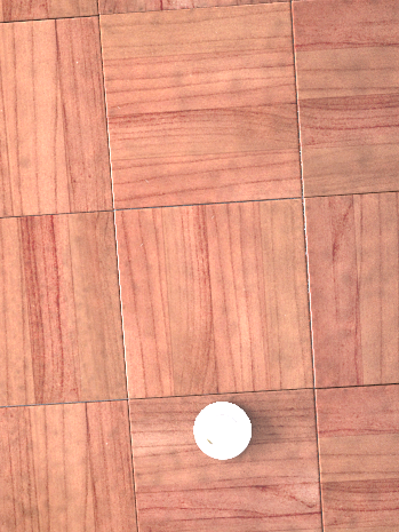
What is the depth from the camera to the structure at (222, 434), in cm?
169.7
